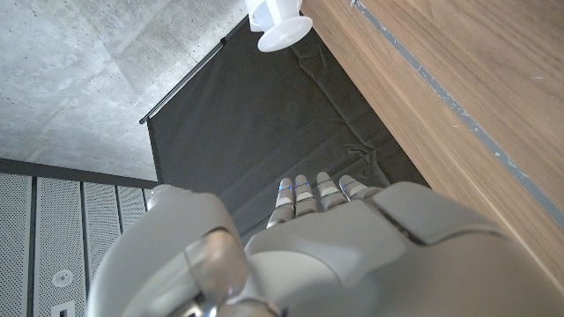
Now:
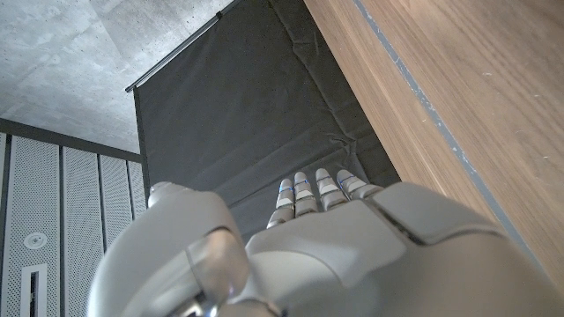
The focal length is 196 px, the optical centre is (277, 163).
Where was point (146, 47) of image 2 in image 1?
[156, 79]
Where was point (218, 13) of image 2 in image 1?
[222, 39]
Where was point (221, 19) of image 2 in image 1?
[226, 45]
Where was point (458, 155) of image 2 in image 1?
[503, 160]
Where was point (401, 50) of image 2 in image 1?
[424, 58]
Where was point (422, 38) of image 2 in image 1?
[450, 45]
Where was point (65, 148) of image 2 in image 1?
[86, 183]
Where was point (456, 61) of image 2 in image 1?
[494, 66]
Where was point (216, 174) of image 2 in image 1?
[234, 196]
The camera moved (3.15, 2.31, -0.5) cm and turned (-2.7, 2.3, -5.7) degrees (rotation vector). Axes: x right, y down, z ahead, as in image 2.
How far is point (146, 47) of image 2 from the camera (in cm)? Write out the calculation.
In image 1: (156, 79)
Lens distortion: small, but non-square pixels can throw off triangulation
Depth: about 96.5 cm
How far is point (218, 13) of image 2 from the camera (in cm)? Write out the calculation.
In image 1: (222, 39)
Lens distortion: small, but non-square pixels can throw off triangulation
Depth: about 91.9 cm
